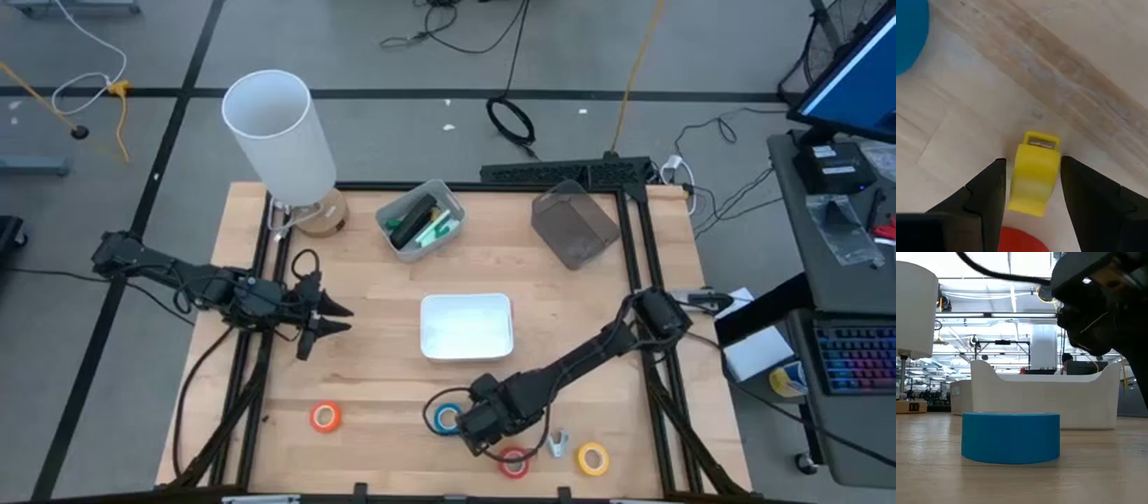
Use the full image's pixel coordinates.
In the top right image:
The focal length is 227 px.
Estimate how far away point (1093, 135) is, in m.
0.101
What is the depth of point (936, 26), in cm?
9.2
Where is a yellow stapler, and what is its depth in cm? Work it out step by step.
Location: (1032, 171)
Endpoints: (1026, 214), (1044, 133)
Apparent size = √((1044 − 1026)² + (214 − 133)²) = 83 px
Physical size ≈ 3.7 cm
Depth = focal length × physical size ÷ apparent size = 227 × 3.7 ÷ 83 = 10.1 cm
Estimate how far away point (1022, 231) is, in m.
0.133
